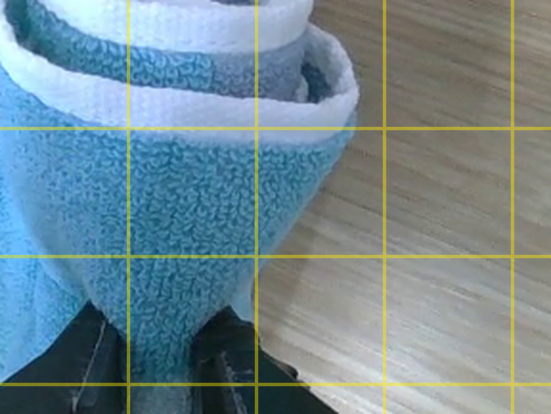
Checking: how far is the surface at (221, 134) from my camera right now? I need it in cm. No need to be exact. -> It's roughly 10 centimeters from the lens.
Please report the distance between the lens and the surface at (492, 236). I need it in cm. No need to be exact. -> Close to 15 centimeters.
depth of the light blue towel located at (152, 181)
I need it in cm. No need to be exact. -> Roughly 11 centimeters.
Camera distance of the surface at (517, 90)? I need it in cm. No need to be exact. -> It's about 13 centimeters away.
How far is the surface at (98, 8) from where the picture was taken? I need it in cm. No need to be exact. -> Roughly 10 centimeters.
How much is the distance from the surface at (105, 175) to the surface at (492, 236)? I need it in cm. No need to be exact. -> Straight line: 8 centimeters.
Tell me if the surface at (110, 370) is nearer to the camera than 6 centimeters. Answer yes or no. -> No.
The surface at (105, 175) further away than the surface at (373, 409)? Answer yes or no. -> No.
